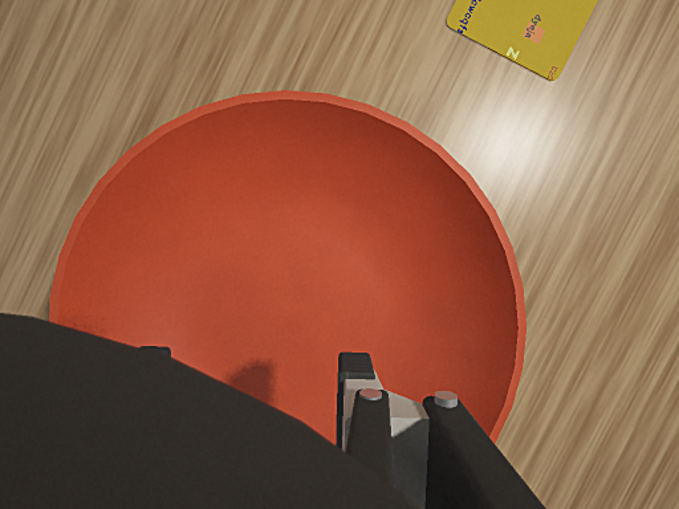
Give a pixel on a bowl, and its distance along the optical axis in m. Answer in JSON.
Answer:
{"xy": [301, 257], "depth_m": 0.173}

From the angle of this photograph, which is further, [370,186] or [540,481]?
[540,481]

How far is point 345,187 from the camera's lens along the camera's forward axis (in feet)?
0.544

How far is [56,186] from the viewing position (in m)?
0.174

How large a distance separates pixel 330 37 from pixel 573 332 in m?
0.166

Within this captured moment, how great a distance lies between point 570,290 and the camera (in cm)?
18.0

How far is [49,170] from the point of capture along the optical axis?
6.83 inches

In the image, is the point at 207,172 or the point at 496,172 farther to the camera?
the point at 496,172

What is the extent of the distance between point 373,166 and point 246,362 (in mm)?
98

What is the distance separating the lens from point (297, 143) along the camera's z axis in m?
0.155

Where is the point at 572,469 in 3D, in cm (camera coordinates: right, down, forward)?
(10.5, 9.7, 18.5)

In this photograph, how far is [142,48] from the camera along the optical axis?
0.563 ft

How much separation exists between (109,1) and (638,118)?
0.230m

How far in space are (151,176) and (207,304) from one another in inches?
2.23

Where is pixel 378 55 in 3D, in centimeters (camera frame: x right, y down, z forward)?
(1.7, -8.5, 17.4)

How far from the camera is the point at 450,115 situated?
0.176m

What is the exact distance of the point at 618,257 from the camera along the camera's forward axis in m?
0.180
